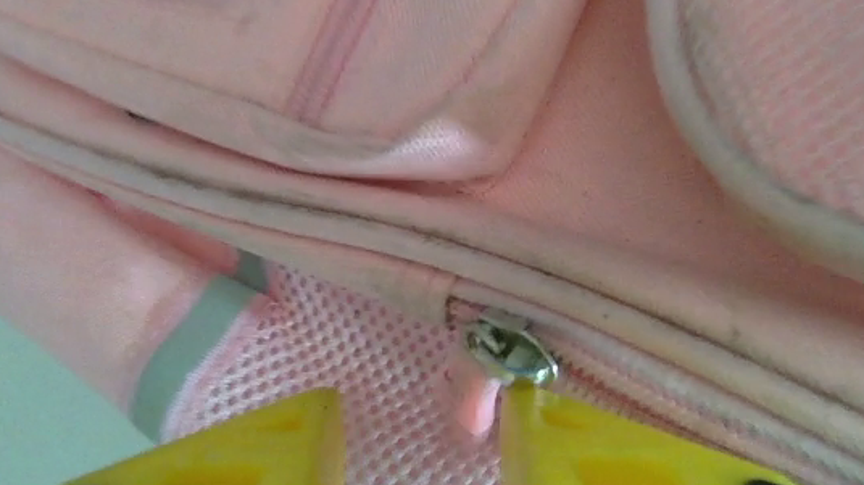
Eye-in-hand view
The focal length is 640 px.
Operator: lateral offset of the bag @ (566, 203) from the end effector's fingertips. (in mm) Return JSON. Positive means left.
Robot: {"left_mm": -25}
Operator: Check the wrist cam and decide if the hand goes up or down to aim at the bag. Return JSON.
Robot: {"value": "up"}
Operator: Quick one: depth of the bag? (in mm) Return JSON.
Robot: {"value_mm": 110}
